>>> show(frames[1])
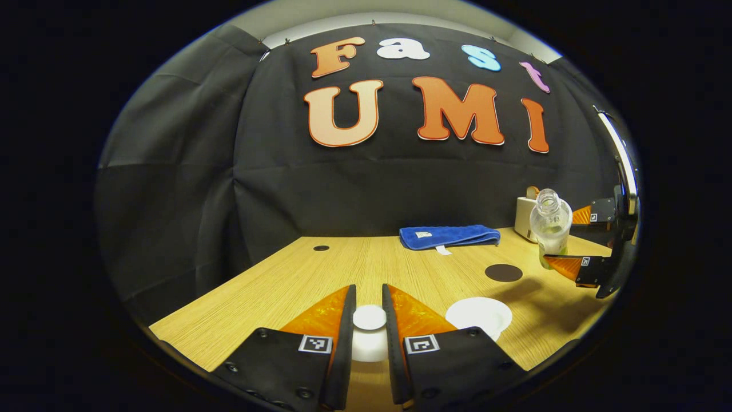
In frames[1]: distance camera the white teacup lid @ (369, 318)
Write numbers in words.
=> nine centimetres
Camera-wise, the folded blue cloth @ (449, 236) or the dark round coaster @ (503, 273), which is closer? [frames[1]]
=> the dark round coaster
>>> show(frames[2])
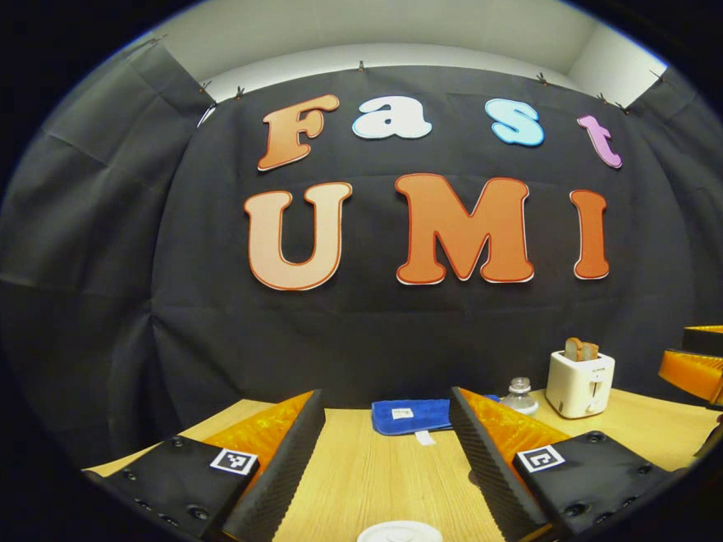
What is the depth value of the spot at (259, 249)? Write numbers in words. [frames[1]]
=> sixty-seven centimetres
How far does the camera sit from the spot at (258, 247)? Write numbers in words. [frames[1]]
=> sixty-six centimetres
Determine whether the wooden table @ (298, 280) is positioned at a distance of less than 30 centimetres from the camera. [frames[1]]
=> no
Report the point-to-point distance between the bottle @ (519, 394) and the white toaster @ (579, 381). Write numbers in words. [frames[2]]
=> twenty-nine centimetres
